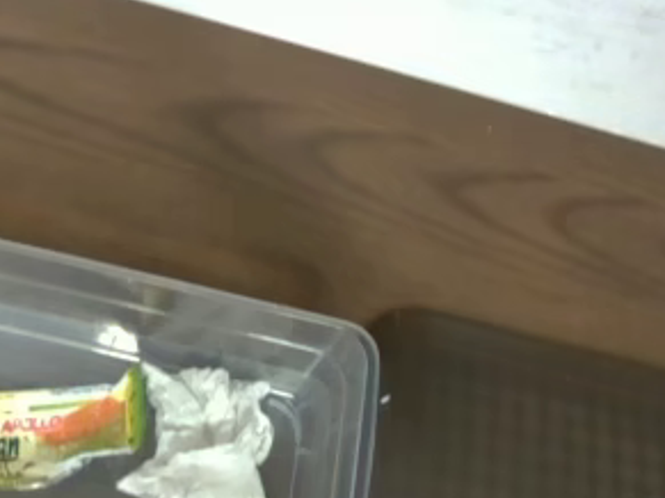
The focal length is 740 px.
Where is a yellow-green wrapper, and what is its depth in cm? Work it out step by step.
Location: (12, 439)
Edges: (20, 391), (33, 486)
Span in pixels = √((33 - 20)² + (486 - 391)²) = 96 px
Actual span ≈ 5.4 cm
Distance from the camera = focal length · actual span / span in pixels = 740 · 5.4 / 96 = 41.6 cm
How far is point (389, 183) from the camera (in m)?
0.571
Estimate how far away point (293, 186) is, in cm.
55.4
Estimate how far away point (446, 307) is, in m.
0.530
